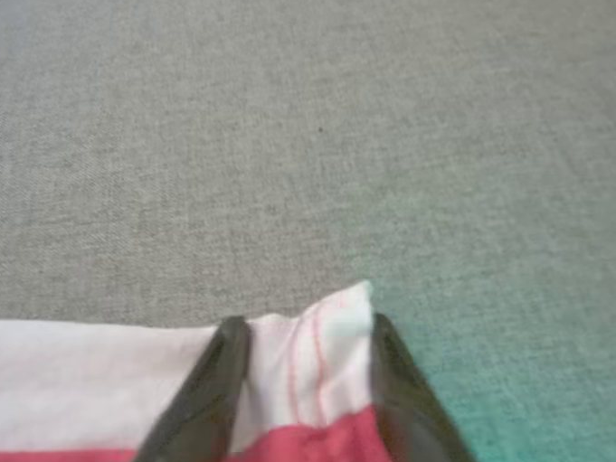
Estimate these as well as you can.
Input: Depth-wise, the spot at [606, 433] or the spot at [343, 184]: which comes first?
Output: I'd say the spot at [606, 433].
Input: How far is the spot at [54, 156] beyond the spot at [551, 433] as seen from the camera?
Output: 54 mm more distance.
Input: i need the depth for the spot at [317, 124]
Output: Estimated at 142 mm.
